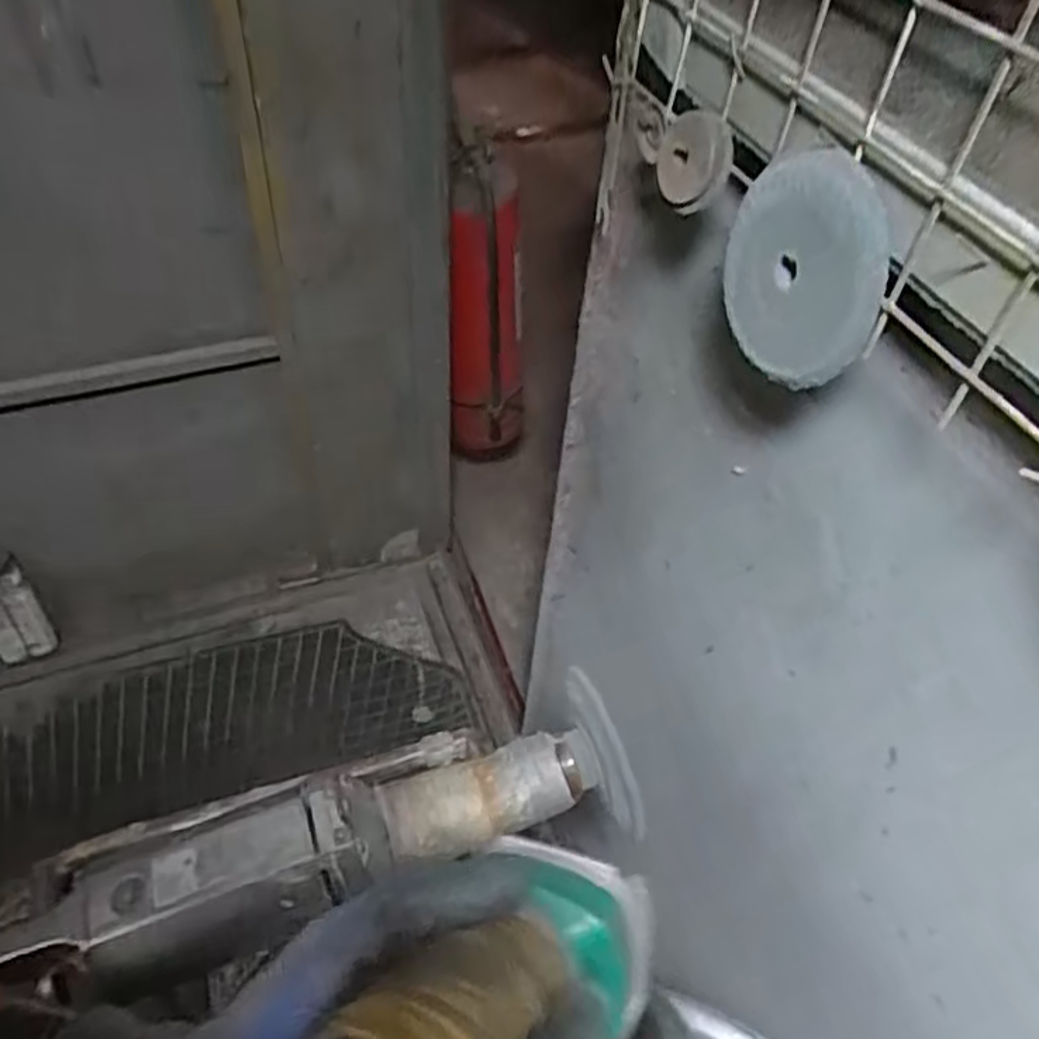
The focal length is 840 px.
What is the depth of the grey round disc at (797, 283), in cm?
44.0
